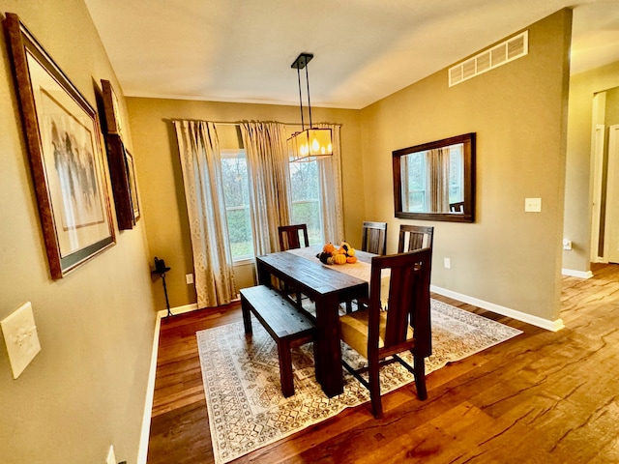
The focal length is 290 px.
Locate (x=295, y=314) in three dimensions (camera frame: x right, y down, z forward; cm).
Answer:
(-11, 64, 223)

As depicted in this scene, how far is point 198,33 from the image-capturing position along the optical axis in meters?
2.21

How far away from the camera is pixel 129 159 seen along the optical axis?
256 cm

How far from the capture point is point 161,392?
2.13m

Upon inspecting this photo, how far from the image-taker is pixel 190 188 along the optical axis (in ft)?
11.6

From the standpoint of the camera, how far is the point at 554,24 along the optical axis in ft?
7.61

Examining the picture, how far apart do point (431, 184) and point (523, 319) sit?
1708 millimetres

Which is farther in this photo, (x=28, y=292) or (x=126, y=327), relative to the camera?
(x=126, y=327)

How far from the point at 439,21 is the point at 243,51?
1642mm

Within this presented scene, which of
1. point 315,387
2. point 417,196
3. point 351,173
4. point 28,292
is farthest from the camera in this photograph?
point 351,173

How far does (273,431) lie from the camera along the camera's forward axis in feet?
5.64

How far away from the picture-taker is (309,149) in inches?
102

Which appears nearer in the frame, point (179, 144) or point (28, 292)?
point (28, 292)

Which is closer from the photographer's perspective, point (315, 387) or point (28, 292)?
point (28, 292)

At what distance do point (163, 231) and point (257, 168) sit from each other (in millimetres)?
1404

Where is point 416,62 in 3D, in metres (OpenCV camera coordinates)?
(1.12, -1.78, 3.03)

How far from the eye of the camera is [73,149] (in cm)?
108

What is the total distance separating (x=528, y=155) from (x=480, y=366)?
1902mm

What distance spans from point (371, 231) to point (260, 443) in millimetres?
2186

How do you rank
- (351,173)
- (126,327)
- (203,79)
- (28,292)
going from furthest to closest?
(351,173), (203,79), (126,327), (28,292)

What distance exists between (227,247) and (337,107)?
8.66 ft

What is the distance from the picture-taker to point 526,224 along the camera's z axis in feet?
8.86

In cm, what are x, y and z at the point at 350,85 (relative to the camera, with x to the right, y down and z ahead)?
(51, -181, 356)
